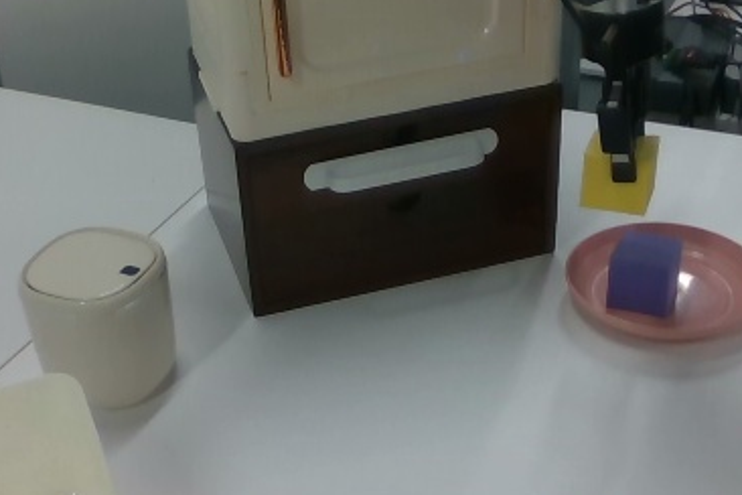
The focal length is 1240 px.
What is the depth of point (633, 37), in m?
1.109
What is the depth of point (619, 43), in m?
1.114
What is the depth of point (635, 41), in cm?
111.1
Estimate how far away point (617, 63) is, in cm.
112.4
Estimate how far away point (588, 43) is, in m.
1.135
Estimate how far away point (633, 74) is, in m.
1.147
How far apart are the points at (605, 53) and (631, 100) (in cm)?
5.6
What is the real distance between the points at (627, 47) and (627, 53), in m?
0.006
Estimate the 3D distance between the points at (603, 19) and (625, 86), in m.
0.066
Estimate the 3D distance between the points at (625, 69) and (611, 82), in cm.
1.8
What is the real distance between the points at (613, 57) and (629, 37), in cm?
2.4
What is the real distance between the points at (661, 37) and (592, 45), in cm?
6.2
